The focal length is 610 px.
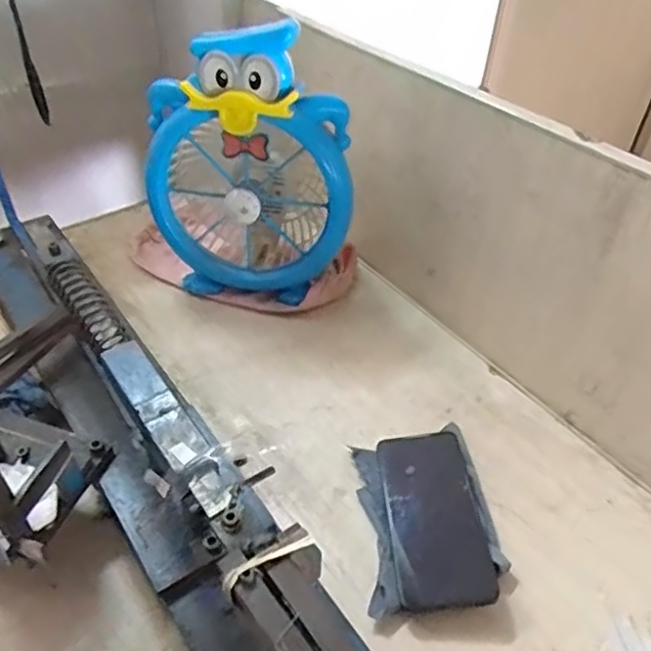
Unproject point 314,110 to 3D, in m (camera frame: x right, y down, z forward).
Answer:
(-0.011, -0.215, 0.612)

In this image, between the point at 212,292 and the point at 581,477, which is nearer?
the point at 581,477

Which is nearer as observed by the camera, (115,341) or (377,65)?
(115,341)

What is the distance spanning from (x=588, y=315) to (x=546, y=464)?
0.149m

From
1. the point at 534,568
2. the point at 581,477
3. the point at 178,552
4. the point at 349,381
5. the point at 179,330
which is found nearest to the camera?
the point at 178,552

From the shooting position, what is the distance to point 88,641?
1.536 feet

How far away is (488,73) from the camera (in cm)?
161.5

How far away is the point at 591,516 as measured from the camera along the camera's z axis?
0.548 meters

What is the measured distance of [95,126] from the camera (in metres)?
1.168

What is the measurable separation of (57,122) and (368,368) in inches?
31.26

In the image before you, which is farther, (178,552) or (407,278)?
(407,278)

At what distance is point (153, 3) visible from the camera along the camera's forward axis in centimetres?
103.2

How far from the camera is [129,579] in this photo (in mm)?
505

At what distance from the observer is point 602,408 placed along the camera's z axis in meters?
0.587

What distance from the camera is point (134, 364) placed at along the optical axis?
445 mm

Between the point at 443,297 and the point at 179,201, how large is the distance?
35.3 centimetres

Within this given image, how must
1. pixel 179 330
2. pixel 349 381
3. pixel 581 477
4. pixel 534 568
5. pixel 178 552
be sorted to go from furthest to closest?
pixel 179 330 → pixel 349 381 → pixel 581 477 → pixel 534 568 → pixel 178 552

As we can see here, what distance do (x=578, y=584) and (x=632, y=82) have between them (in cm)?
199.5

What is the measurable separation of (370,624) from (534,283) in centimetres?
35.5

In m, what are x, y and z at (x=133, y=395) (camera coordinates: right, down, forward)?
(-0.133, 0.048, 0.425)

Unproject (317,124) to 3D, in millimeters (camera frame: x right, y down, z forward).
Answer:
(-8, -204, 622)

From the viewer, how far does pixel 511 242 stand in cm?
61.6

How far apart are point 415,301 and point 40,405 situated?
1.449ft
